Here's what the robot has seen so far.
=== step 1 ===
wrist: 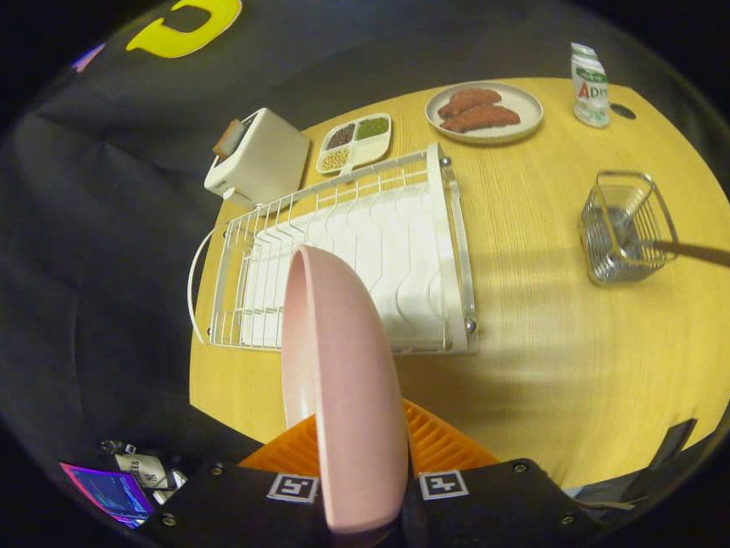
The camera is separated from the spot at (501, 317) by 10.8in.
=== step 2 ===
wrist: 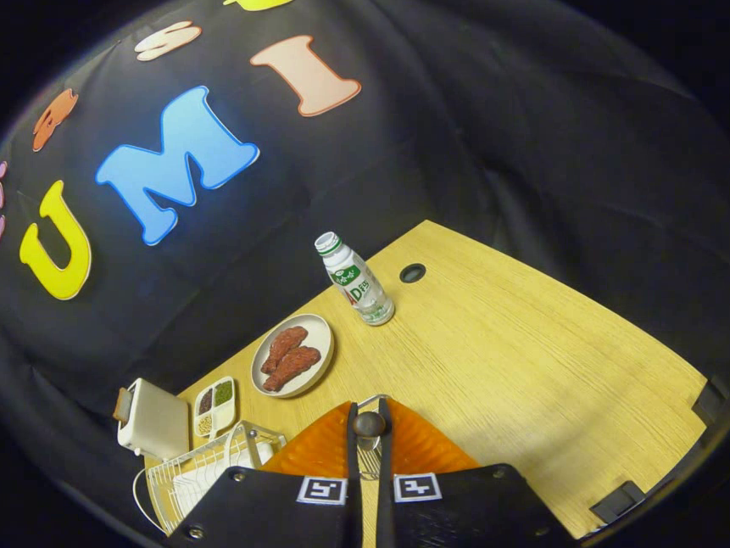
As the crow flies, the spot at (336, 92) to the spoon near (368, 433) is 27.9in.
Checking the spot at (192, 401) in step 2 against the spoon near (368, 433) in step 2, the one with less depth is the spoon near (368, 433) in step 2.
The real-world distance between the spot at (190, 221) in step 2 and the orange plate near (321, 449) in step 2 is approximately 24.3in.
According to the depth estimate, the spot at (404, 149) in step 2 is 25.0in from the camera.
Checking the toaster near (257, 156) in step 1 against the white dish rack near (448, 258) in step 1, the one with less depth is the white dish rack.
